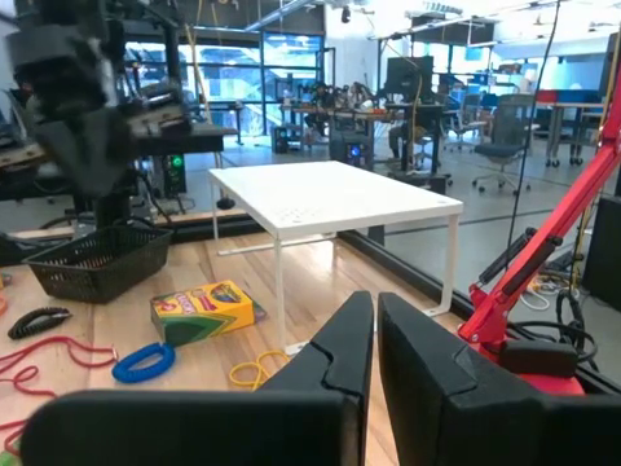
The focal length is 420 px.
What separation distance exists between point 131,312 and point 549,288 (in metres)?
2.456

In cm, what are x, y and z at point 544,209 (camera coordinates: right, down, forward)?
(186.1, -19.1, 320.1)

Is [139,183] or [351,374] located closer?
[351,374]

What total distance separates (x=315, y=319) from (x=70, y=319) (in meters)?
0.282

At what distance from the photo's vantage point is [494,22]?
3850mm

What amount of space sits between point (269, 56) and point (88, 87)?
389.8cm

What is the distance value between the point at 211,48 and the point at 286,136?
3.313ft

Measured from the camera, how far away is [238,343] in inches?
17.62

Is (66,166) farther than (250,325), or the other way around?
(250,325)

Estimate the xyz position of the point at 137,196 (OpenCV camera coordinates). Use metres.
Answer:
(-0.295, -0.063, 0.745)

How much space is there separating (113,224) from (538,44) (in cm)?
431.8

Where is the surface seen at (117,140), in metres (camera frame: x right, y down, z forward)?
(-0.173, -0.083, 0.390)

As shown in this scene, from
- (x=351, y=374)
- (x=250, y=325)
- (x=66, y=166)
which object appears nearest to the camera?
(x=351, y=374)

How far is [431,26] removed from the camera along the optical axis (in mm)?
3842

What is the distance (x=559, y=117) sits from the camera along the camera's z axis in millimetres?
3864

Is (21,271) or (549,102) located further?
(549,102)

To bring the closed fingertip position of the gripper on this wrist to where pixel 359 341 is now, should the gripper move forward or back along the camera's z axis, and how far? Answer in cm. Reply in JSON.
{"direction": "back", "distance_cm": 3.3}

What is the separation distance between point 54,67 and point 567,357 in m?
0.486

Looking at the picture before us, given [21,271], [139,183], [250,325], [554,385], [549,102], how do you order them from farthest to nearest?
[549,102] → [139,183] → [21,271] → [250,325] → [554,385]

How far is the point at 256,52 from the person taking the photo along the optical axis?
3.926 meters

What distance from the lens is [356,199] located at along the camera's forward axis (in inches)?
18.70

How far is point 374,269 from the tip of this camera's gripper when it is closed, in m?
0.523

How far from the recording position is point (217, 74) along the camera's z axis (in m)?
3.910

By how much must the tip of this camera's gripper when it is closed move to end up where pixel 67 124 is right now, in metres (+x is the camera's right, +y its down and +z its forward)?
(-0.226, -0.112, 0.267)

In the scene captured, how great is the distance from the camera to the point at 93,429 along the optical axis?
0.036 m

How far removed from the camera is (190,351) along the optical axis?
0.434 metres

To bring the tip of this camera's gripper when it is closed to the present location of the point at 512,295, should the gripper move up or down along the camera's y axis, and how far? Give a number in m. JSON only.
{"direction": "down", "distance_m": 0.032}
